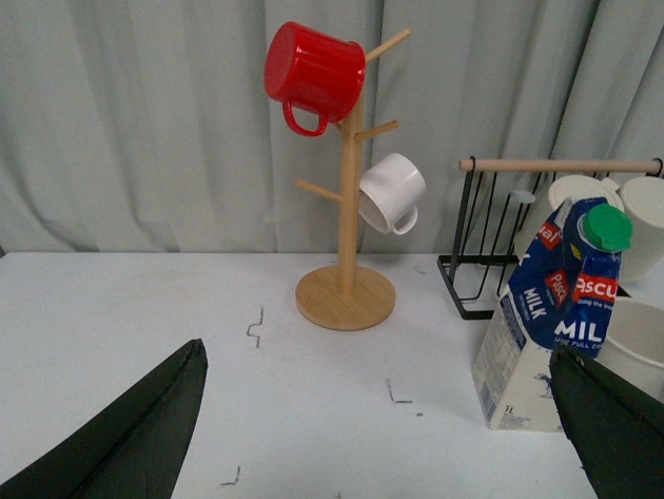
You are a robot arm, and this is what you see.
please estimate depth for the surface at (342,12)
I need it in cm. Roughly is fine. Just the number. 45
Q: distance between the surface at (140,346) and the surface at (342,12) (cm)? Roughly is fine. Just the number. 43
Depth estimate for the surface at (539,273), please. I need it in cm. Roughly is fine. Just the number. 35
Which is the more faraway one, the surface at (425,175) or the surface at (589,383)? surface at (425,175)
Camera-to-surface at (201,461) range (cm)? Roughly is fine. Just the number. 35
